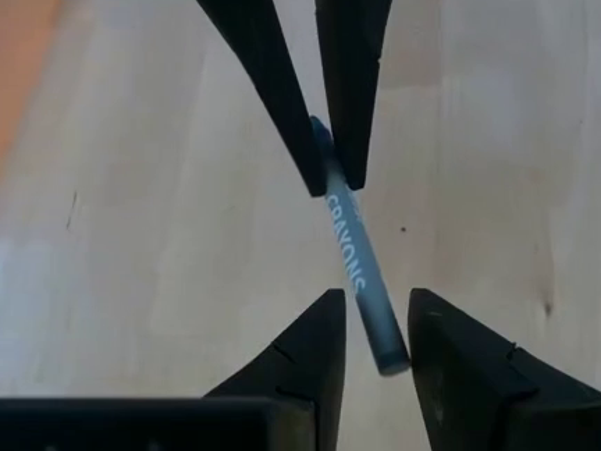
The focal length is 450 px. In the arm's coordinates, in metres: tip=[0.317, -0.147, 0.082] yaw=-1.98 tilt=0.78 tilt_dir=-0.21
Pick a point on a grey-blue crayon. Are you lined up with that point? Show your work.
Grey-blue crayon: pixel (361, 262)
Going straight down, the gripper lands at: (376, 318)
Offset right in the picture ≈ -0.003 m
Offset up in the picture ≈ 0.012 m
Picture right, in the arm's axes = (cos(yaw), sin(yaw)) = (cos(-1.98), sin(-1.98)) = (-0.398, -0.917)
Picture up, in the arm's axes = (-sin(yaw), cos(yaw)) = (0.917, -0.398)
Move = offset right · picture right + offset up · picture up = -0.003 · (-0.398, -0.917) + 0.012 · (0.917, -0.398) = (0.012, -0.002) m
Goal = tip + move = (0.317, -0.147) + (0.012, -0.002) = (0.329, -0.149) m
Length of the move = √(0.012² + (-0.002)²) = 0.012 m
Lined up (within 0.02 m)? 0.012 < 0.02, so yes
